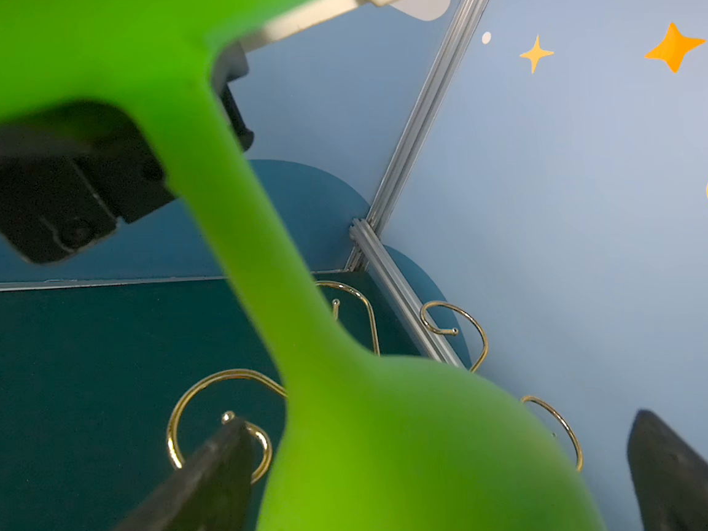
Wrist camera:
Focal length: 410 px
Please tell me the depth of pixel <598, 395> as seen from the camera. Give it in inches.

approximately 20.8 in

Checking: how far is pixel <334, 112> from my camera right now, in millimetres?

approximately 723 mm

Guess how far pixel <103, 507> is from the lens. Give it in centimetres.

approximately 50.6 cm

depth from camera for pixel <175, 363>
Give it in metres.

approximately 0.643 m

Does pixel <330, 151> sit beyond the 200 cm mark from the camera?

no

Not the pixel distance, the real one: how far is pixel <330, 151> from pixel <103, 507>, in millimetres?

approximately 533 mm

